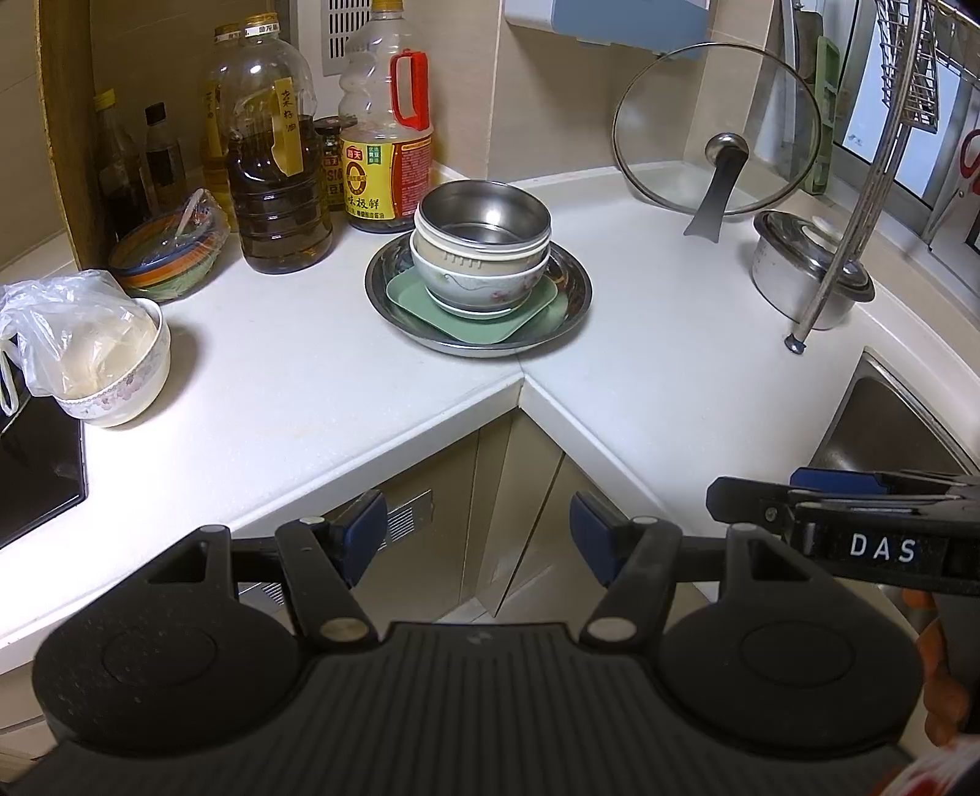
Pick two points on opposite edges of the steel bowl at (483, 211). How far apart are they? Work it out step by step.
Actual size: about 11.1 cm
Opposite edges: (418, 210), (550, 221)
Apparent size = sqrt((550 - 418)^2 + (221 - 210)^2) = 132 px
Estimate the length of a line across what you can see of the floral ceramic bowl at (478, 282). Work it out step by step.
Actual size: about 9.9 cm
Opposite edges: (415, 266), (532, 289)
Apparent size = sqrt((532 - 415)^2 + (289 - 266)^2) = 119 px
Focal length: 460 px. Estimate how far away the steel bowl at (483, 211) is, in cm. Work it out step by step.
Depth = focal length * actual size / apparent size = 460 * 11.1 / 132 = 38.7 cm
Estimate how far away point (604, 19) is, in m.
0.33
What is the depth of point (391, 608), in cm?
64.0
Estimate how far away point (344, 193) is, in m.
0.55
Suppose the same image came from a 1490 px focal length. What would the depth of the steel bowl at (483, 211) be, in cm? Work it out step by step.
Depth = focal length * actual size / apparent size = 1490 * 11.1 / 132 = 125.3 cm
